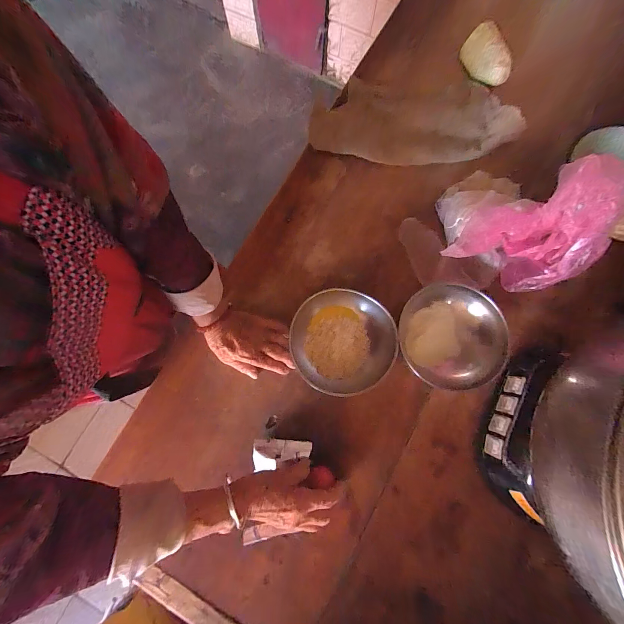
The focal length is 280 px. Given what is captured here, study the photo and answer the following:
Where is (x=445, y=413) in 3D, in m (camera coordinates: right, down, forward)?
(0.210, 0.158, 0.435)

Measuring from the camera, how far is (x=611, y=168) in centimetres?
26.2

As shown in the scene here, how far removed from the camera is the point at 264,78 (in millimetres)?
1425

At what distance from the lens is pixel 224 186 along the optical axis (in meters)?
1.36

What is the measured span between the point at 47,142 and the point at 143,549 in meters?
0.33

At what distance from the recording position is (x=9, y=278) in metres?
0.16

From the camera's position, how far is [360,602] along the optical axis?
37.9 cm

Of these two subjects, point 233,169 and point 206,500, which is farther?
point 233,169

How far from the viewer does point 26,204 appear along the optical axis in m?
0.16

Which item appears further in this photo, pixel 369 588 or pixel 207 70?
pixel 207 70

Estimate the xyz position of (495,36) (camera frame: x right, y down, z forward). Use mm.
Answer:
(344, -517, 521)

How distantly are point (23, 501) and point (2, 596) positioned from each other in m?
0.06

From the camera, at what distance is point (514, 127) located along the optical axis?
18.57 inches

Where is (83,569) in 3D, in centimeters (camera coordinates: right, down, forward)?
(-19.1, 21.5, 23.2)

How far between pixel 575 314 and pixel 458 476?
319mm

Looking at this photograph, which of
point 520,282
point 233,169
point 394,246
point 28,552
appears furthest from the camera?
point 233,169

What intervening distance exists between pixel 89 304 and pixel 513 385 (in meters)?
0.51

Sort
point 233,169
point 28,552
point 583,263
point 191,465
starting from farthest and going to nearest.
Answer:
point 233,169 → point 191,465 → point 583,263 → point 28,552

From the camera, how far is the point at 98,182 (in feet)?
0.64

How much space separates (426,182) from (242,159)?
115.5cm

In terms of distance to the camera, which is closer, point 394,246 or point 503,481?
point 503,481

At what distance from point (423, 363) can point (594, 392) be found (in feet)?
0.60

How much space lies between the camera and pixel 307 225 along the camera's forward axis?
1.693 feet
